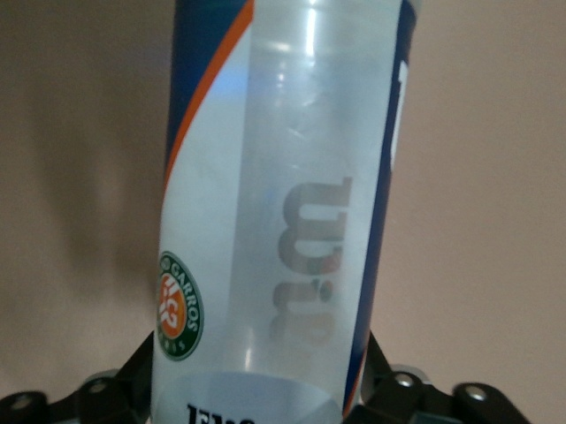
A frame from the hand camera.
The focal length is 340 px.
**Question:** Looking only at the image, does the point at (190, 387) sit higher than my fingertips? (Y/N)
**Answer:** N.

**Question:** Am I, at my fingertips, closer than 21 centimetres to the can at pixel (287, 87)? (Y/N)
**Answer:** Y.

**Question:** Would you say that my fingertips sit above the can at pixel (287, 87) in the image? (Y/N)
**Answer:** N.

